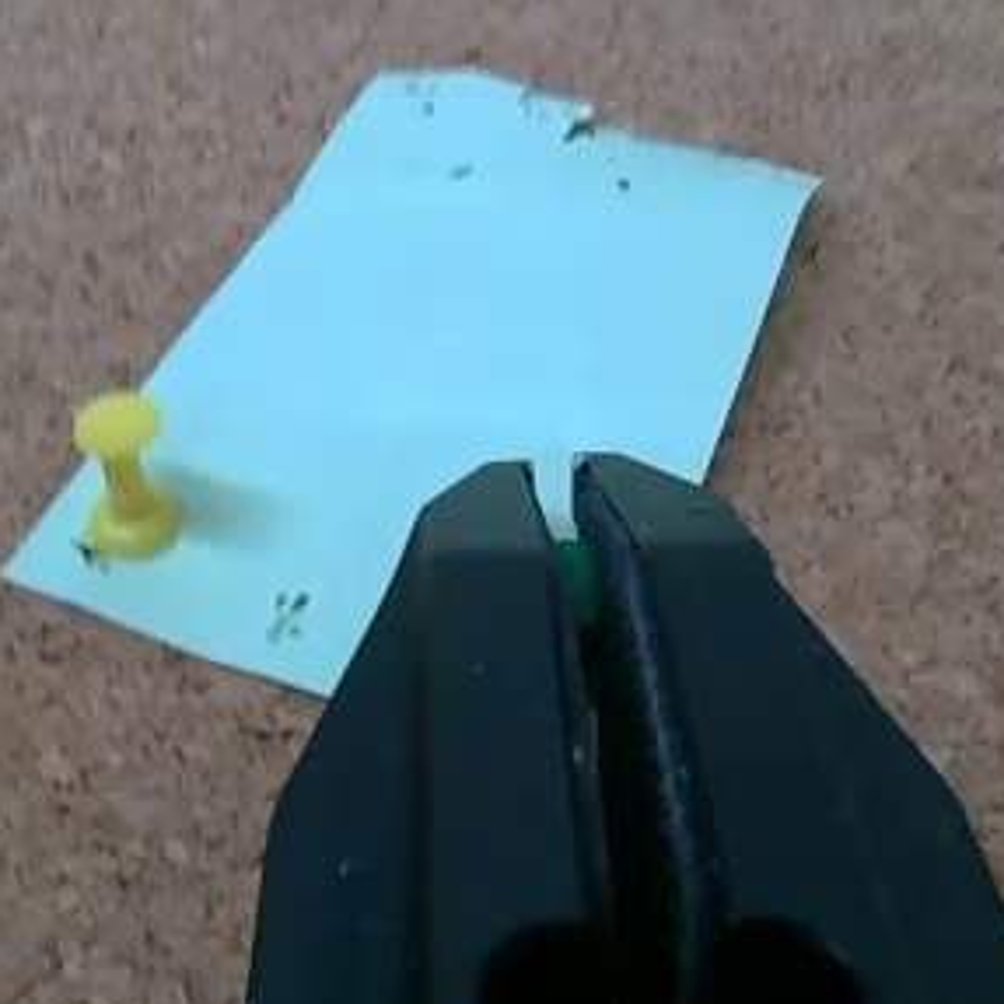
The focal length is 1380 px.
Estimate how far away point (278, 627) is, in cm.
10.9
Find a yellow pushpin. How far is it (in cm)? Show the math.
Location: (134, 522)
Edge pixels: (119, 392), (136, 559)
Apparent size = sqrt((136 - 119)^2 + (559 - 392)^2) = 168 px
Actual size ≈ 1.4 cm
Depth = focal length * actual size / apparent size = 1380 * 1.4 / 168 = 11.5 cm
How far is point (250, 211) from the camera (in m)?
0.14
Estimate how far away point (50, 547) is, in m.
0.12
